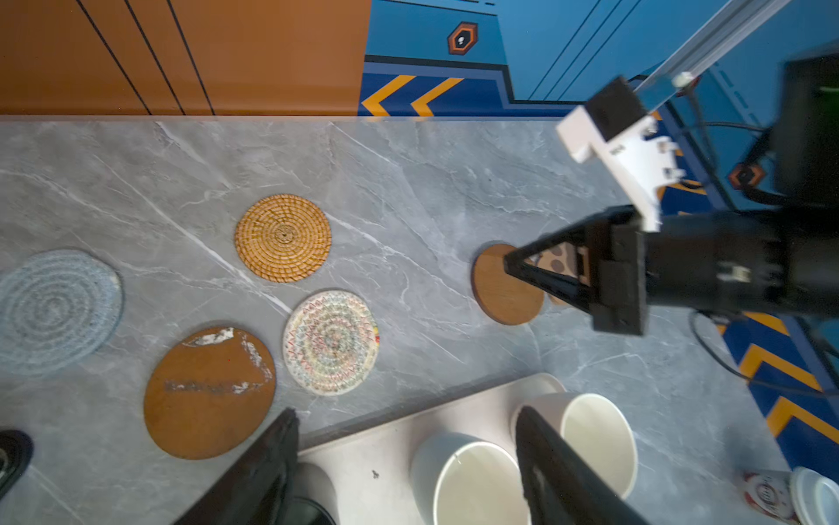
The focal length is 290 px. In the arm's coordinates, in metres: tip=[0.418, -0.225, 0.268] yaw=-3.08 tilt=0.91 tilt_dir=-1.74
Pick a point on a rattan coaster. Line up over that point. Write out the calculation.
Rattan coaster: at (283, 237)
Where the gripper would land: (341, 404)
Offset right in the picture ≈ -0.083 m
Offset up in the picture ≈ 0.171 m
Picture right, in the arm's axes = (cos(yaw), sin(yaw)) = (cos(-3.08), sin(-3.08)) = (-0.998, -0.062)
Picture up, in the arm's axes = (-sin(yaw), cos(yaw)) = (0.062, -0.998)
Move = offset right · picture right + offset up · picture up = -0.083 · (-0.998, -0.062) + 0.171 · (0.062, -0.998) = (0.093, -0.166) m
Goal = tip + move = (0.418, -0.225) + (0.093, -0.166) = (0.511, -0.391) m
Length of the move = √(0.093² + (-0.166)²) = 0.190 m
Lined up to begin with (within 0.02 m)? 0.190 ≥ 0.02, so no
